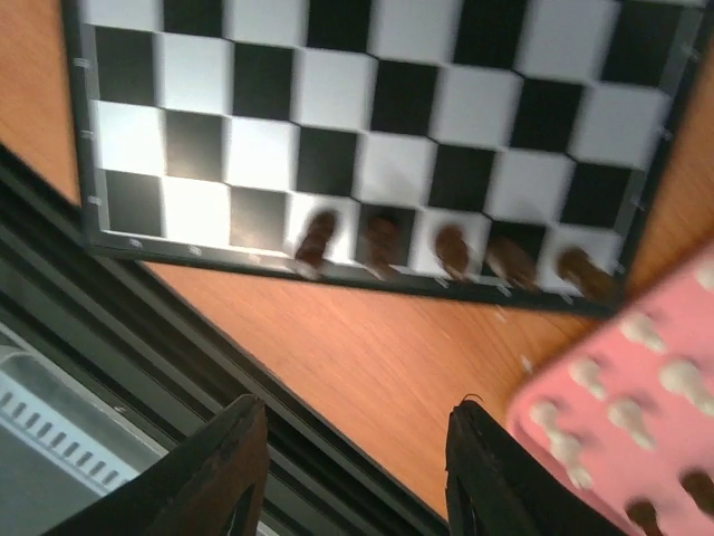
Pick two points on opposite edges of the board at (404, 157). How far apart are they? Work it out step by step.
Actual size ≈ 27.5 cm
Edges: (78, 157), (666, 157)
Apparent size = 666 - 78 = 588 px
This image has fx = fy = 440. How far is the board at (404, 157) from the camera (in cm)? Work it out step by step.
Depth = focal length × actual size / apparent size = 440 × 27.5 / 588 = 20.6 cm
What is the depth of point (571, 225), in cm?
20.7
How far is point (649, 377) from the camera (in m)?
0.248
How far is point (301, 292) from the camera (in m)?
0.245
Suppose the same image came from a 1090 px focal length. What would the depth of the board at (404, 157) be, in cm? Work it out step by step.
Depth = focal length × actual size / apparent size = 1090 × 27.5 / 588 = 51.0 cm
